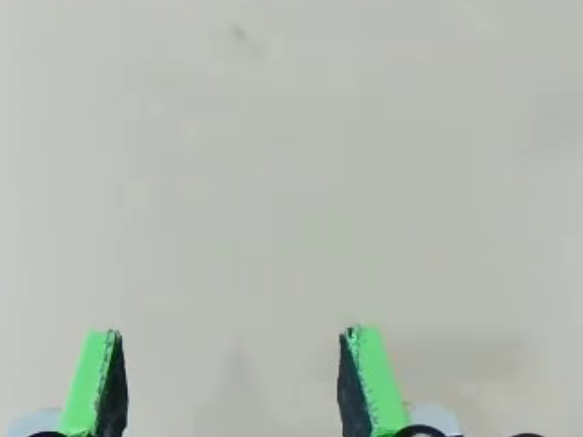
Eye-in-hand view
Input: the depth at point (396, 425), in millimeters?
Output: 115 millimeters or so.
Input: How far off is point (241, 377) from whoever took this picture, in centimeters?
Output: The depth is 28.2 centimeters.
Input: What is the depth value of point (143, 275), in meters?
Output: Estimated at 0.306 meters.
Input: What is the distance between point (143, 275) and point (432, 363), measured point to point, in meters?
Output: I'd say 0.139 meters.
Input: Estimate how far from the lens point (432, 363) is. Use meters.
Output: Estimated at 0.254 meters.
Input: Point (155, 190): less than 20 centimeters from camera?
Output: No
